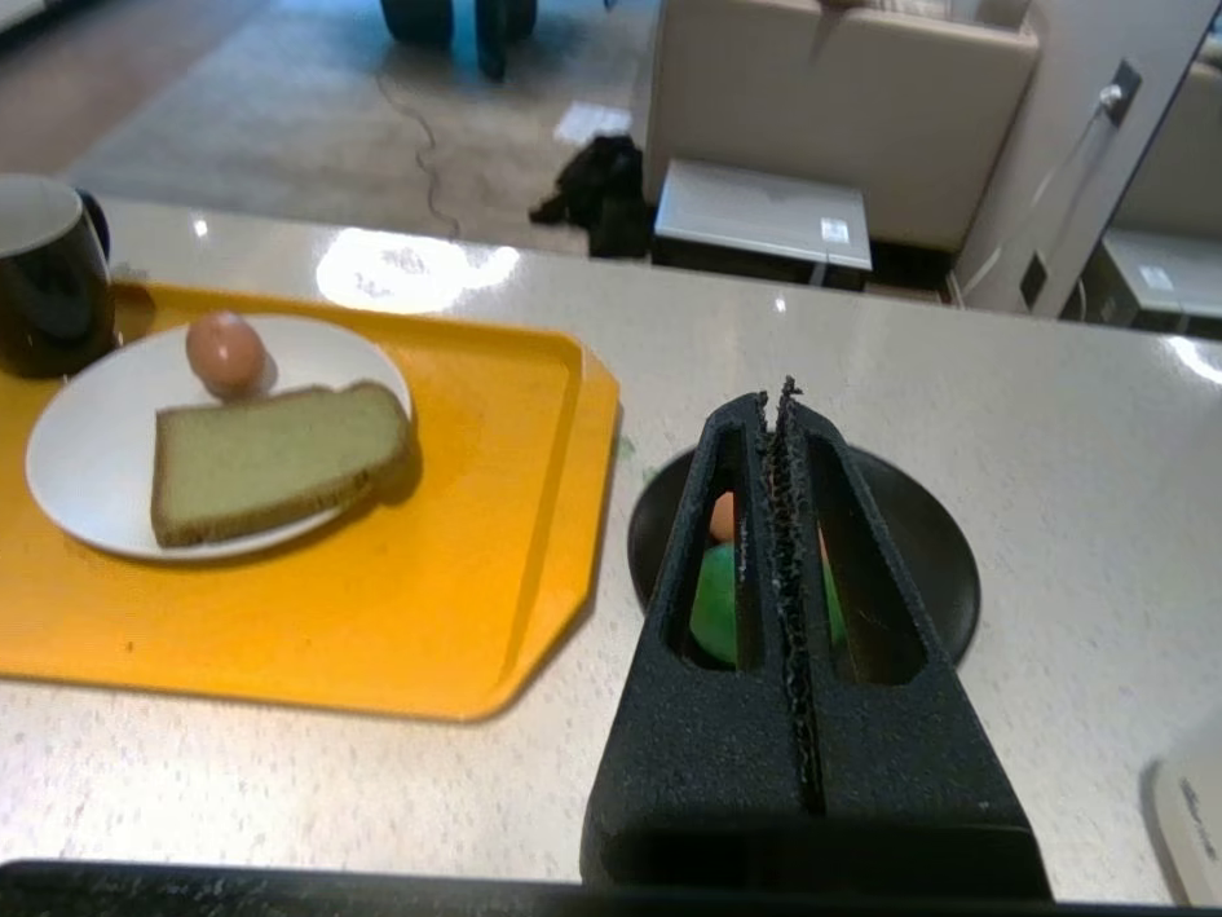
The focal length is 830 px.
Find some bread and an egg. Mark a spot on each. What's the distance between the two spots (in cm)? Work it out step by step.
Bread: at (267, 461), depth ≈ 45.7 cm
Egg: at (226, 353), depth ≈ 49.2 cm
Difference in the image plane ≈ 7.7 cm
Depth difference = 49.2 − 45.7 = 3.5 cm
Distance = √(difference in the image plane² + depth difference²) = √(7.7² + 3.5²) = 8.5 cm
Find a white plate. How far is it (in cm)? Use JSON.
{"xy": [89, 463], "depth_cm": 45.3}
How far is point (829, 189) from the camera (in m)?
2.05
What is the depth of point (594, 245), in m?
2.14
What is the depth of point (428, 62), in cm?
281.9
